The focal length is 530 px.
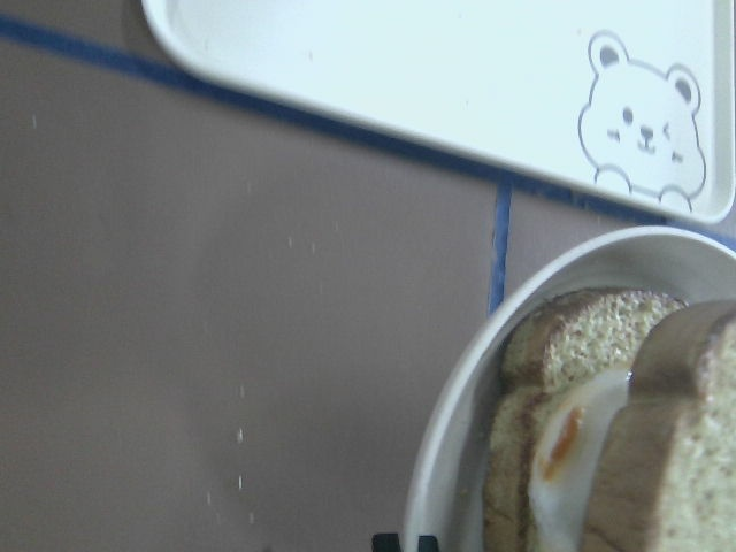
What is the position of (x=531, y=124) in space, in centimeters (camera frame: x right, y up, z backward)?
(10.3, 9.7, -33.8)

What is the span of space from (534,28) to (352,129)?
14.9 centimetres

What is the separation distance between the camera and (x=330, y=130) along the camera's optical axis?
0.296 metres

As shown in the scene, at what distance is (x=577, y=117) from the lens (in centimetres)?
35.0

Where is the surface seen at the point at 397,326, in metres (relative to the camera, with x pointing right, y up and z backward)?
(0.016, -0.026, -0.295)

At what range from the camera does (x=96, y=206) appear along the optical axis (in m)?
0.253

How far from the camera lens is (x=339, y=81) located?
0.298 m

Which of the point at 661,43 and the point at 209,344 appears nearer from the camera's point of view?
the point at 209,344

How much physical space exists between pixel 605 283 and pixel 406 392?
0.132m

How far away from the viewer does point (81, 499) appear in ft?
0.766

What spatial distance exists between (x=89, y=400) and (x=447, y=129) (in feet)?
0.781

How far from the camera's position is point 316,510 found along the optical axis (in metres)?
0.265

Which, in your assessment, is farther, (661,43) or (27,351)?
(661,43)

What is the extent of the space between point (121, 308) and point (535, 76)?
0.922 feet

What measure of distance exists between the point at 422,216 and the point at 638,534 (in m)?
0.212

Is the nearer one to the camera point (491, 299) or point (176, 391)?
point (176, 391)

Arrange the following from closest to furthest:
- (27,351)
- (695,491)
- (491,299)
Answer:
1. (695,491)
2. (27,351)
3. (491,299)

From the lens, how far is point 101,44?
260 millimetres

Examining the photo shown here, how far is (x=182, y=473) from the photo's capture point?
0.812 feet

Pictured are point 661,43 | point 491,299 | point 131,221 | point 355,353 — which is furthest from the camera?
point 661,43

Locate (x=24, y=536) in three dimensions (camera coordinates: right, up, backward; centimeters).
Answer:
(-14.5, -10.9, -22.4)

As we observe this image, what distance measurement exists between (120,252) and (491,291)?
20.2 centimetres

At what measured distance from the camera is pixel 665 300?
0.181 m
